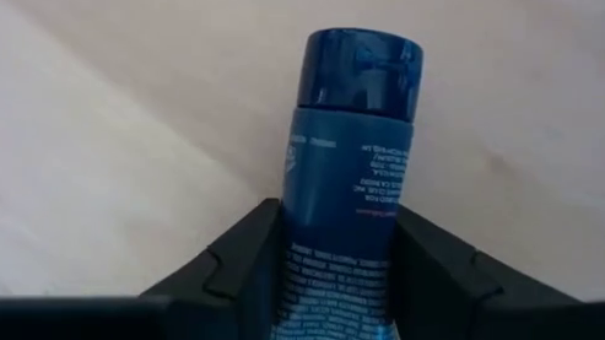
Estimate depth: the point at <237, 109>. (in m) Use a full sentence.
Measured from the camera, the point at <237, 109> is 0.114 metres away.

How far does the dark navy plastic mini tube at <342, 188> lie from the point of view of this shot? (in m) Use a full sentence.
The dark navy plastic mini tube at <342, 188> appears at a camera distance of 0.086 metres.

Am I right that the point at <459, 302> is closer to the camera than the point at <286, 248>, or not? Answer yes or no.
Yes.

Does the point at <274, 46> fall at a range of less than 0.07 metres from the camera? Answer yes or no.
No.

What's the distance from my viewpoint to the point at <468, 281>? (in m) Use a full sentence.
The camera is separated from the point at <468, 281> by 0.066 metres.

